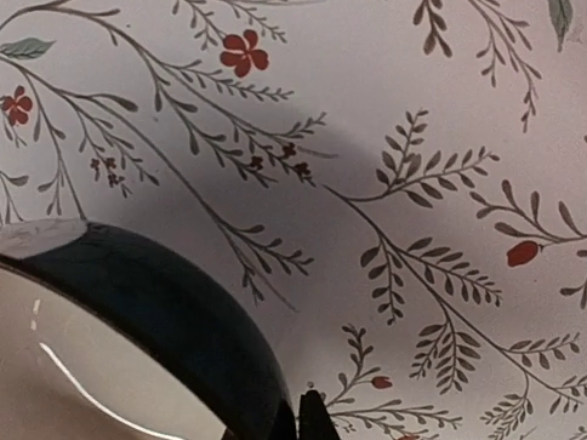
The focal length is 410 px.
The point at [451, 28] has a depth from the camera of 10 centimeters.
Measured in 3D, the distance from the point at [451, 28] to the point at [386, 32] is 2 centimeters.
Of the point at [337, 401] and the point at [178, 0], nearest the camera position is the point at [178, 0].
The 3D distance between the point at [432, 152] and the point at [337, 401] comes to 9 centimeters.
